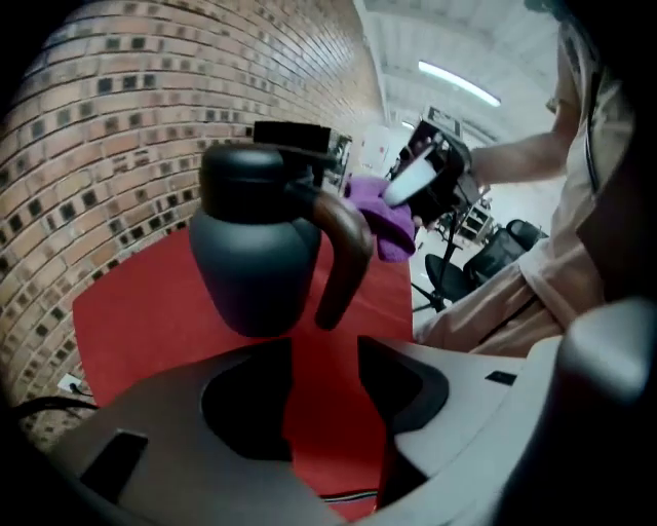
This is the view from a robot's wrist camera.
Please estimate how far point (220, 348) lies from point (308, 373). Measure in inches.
~4.8 inches
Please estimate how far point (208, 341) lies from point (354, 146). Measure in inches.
~115.9 inches
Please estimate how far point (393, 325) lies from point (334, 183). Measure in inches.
~30.3 inches
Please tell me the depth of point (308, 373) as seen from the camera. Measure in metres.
~0.174 metres
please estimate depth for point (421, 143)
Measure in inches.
~6.7 inches
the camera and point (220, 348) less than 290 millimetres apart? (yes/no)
Yes
